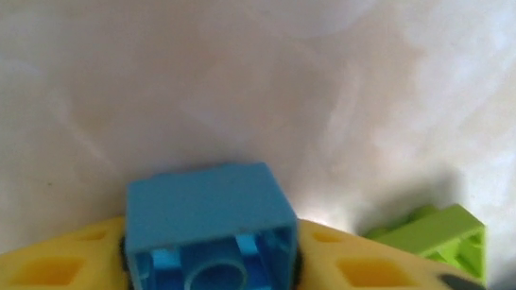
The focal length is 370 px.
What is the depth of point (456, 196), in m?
0.112
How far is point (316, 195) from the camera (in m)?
0.100
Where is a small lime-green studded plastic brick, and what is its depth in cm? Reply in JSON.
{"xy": [447, 235], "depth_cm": 9.9}
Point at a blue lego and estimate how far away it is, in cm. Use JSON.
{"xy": [212, 232], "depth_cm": 6.9}
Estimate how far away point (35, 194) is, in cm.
8.2
